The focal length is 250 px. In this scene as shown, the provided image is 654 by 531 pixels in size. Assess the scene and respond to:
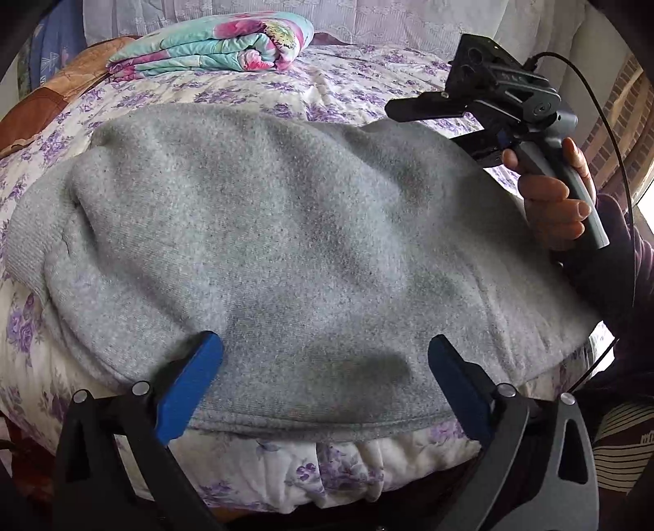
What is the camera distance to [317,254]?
0.400 ft

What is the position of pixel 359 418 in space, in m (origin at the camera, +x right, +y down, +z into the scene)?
(0.015, 0.069, 0.100)

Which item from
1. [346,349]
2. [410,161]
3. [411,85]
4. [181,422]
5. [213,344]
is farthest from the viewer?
[411,85]

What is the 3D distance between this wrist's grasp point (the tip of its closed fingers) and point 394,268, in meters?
0.051

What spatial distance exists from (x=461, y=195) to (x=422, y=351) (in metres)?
0.117

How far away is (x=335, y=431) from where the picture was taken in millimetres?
98

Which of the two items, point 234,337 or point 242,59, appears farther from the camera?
point 242,59

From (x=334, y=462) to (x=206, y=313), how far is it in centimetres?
9.8

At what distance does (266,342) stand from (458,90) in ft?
0.576

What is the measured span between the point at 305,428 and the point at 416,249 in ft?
0.374

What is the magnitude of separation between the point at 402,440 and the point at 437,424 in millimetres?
24

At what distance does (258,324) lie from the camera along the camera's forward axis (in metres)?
0.109

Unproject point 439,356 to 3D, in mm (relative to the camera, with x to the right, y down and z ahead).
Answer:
(49, 38, 96)

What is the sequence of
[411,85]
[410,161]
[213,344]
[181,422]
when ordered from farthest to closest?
[411,85] → [410,161] → [213,344] → [181,422]

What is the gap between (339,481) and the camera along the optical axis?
9.8 centimetres

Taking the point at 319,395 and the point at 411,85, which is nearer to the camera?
the point at 319,395

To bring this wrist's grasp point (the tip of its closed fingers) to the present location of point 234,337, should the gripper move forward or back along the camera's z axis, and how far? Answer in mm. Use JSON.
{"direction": "back", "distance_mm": 25}

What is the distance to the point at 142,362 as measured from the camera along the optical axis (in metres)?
0.080

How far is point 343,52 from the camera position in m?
0.547

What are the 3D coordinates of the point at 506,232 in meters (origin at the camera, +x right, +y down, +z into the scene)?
(0.147, -0.029, 0.165)

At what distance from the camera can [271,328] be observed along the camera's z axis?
11.0cm

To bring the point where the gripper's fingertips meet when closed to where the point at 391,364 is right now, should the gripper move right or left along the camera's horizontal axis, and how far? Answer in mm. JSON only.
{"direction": "right", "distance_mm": 33}

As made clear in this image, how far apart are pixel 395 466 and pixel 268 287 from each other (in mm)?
123

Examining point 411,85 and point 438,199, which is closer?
point 438,199

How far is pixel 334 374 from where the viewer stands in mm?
109

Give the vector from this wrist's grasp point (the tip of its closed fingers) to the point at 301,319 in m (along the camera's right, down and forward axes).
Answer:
(-0.011, -0.011, -0.016)

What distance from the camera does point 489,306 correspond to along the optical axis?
136mm
